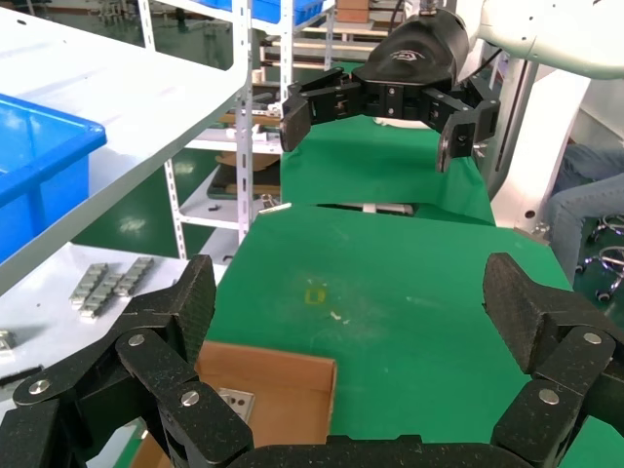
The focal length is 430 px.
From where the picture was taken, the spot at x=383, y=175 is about 1.35 m away.
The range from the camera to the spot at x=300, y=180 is 1.36 m.
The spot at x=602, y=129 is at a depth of 3.13 m.
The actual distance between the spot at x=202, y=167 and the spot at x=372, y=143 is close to 1.67 m.
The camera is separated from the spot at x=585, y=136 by 3.30 m.
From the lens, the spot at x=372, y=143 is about 1.33 m away.
